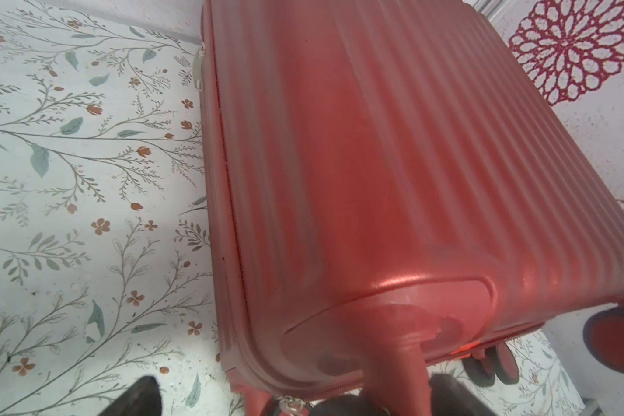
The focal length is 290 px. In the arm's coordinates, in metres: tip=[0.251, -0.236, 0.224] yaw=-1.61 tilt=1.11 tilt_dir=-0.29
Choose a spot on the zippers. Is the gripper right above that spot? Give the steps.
Zippers: at (221, 154)
Going straight down, the gripper lands at: (194, 414)
Gap right in the picture: about -0.033 m (measured parallel to the ground, though from here the point appears right of the landing spot)
Gap up in the picture: about 0.150 m
Picture right, in the arm's axes = (cos(yaw), sin(yaw)) = (cos(-1.61), sin(-1.61)) = (-0.039, -0.999)
Picture up, in the arm's axes = (-sin(yaw), cos(yaw)) = (0.999, -0.039)
Move = gap right * picture right + gap up * picture up = -0.033 * (-0.039, -0.999) + 0.150 * (0.999, -0.039) = (0.151, 0.027) m
New position = tip + move = (0.251, -0.236) + (0.151, 0.027) = (0.402, -0.209) m
Distance to move = sqrt(0.151^2 + 0.027^2) = 0.153 m
Lined up (within 0.02 m)? 0.153 >= 0.02, so no
